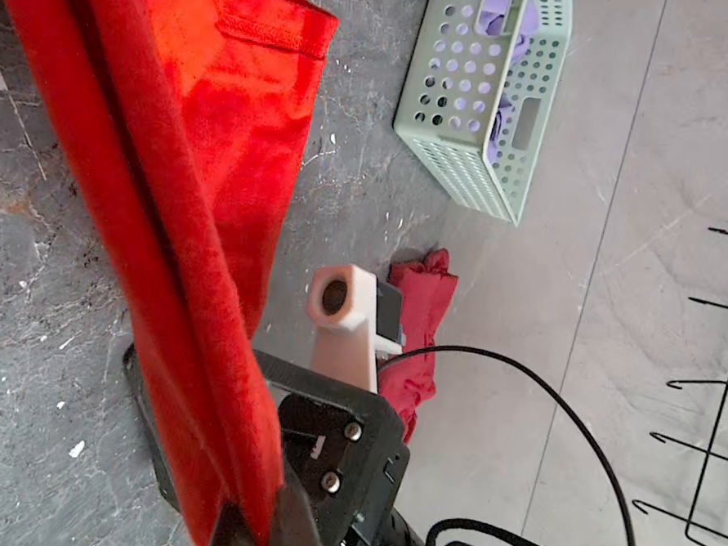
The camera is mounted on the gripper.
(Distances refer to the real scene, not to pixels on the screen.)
dist the point at (122,446) to the point at (224,300)?
approx 22.0 cm
How far apart, point to point, are the point at (605,377) and the point at (654,155)?
It comes to 25.5 cm.
Next: the point at (224,300) or the point at (38,199), which is closer to the camera?
The point at (224,300) is in front.
how far away is the point at (524,151) from the camera in this shot
74.4 cm or so.
Estimate the camera's range to the point at (122,446).
Somewhere near 26.3 cm.
Quick one: the point at (265,143) or the point at (654,155), which is farther out from the camera?
Farther: the point at (654,155)
What is the Euclidean distance between the point at (38,199) and the point at (524,151)?
About 65.9 cm.
